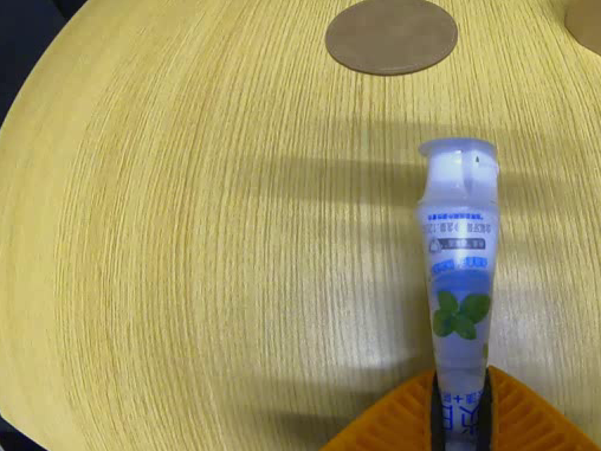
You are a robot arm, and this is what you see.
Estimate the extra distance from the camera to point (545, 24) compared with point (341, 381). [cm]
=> 3.6
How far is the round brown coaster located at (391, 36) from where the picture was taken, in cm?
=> 22.9
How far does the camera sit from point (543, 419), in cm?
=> 8.4
